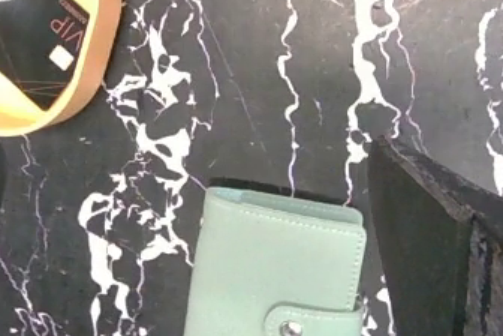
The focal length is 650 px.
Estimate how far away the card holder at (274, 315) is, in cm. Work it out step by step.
Real span ≈ 8.1 cm
Edge pixels: (189, 298), (361, 323)
Span in the image = √((361 - 189)² + (323 - 298)²) = 174 px
Depth = focal length · real span / span in the image = 650 · 8.1 / 174 = 30.3 cm
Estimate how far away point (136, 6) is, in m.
0.323
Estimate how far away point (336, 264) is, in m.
0.290
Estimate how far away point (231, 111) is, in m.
0.317
